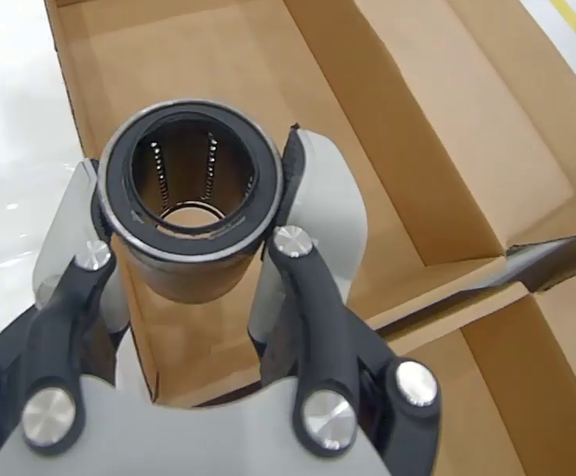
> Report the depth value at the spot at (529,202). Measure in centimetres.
30.0 cm
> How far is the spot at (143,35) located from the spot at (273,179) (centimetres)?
25.3 cm
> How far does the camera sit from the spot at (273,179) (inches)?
4.3 in
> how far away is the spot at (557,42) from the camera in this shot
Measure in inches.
52.0 in
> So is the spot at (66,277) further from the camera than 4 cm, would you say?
yes
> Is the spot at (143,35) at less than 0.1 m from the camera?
no
